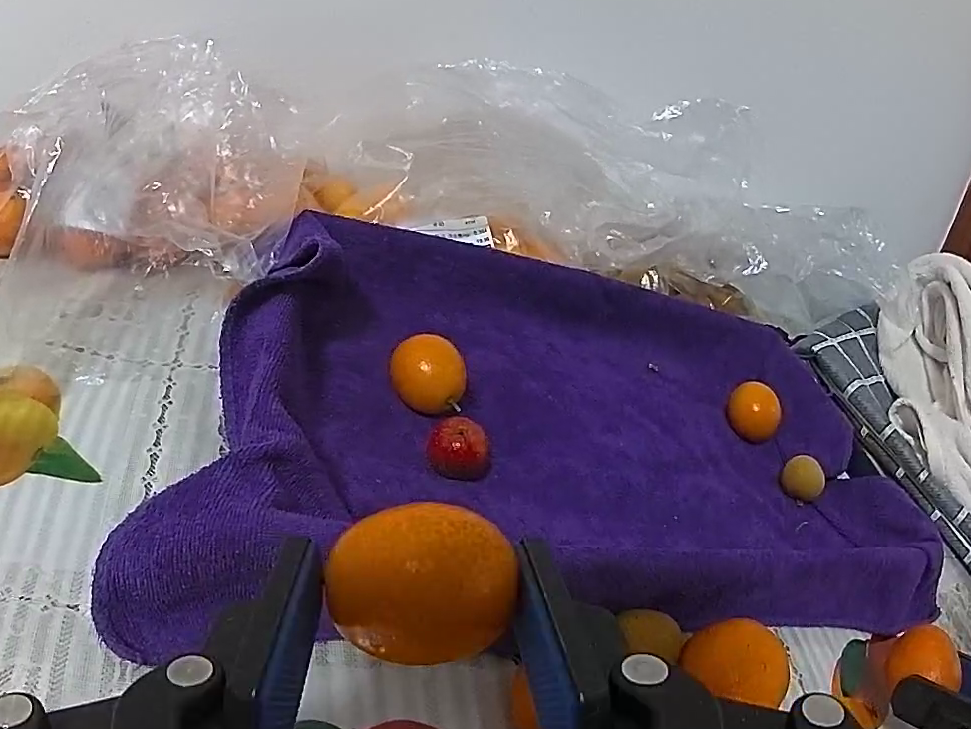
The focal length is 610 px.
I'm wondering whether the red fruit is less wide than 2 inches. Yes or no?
Yes.
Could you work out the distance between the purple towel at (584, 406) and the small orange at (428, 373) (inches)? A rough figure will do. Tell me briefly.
~4 inches
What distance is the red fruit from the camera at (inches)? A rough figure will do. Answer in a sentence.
I'd say 9 inches.
